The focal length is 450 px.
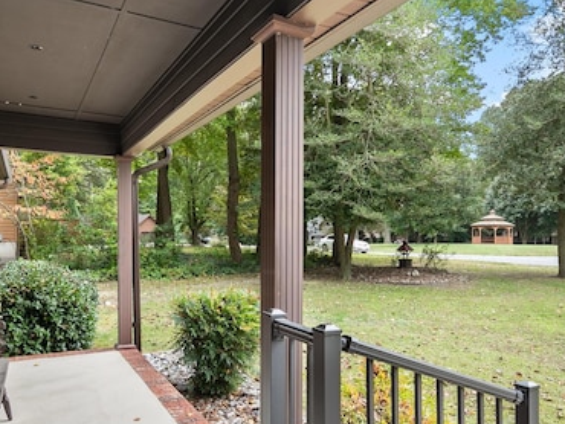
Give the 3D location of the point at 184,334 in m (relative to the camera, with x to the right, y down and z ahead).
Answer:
(-0.93, 1.16, 4.24)

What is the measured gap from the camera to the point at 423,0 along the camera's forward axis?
10.4m

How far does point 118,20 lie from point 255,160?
977cm

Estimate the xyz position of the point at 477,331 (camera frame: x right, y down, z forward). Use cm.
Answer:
(301, 187, 713)

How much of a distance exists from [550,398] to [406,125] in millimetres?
6215

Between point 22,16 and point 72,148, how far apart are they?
2700 millimetres

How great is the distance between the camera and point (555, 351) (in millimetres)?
6570

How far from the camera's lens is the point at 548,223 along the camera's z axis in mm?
10977

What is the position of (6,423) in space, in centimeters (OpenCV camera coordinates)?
(-196, 150, 313)

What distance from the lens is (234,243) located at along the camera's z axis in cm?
1326

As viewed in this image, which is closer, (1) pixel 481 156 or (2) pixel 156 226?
(1) pixel 481 156

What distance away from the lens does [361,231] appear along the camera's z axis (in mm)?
12174

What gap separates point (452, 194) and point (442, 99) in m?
2.18

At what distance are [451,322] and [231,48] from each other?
22.0ft

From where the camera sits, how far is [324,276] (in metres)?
12.0

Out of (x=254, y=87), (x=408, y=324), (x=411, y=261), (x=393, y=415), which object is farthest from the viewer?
(x=411, y=261)

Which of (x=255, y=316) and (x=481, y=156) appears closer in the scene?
(x=255, y=316)

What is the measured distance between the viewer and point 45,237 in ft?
41.6

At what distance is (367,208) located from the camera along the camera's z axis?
1025 centimetres

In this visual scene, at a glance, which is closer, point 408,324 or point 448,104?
point 408,324

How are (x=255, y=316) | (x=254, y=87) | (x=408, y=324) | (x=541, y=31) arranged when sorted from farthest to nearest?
(x=541, y=31) > (x=408, y=324) > (x=255, y=316) > (x=254, y=87)

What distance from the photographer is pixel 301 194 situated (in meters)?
2.04

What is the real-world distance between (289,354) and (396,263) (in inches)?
441
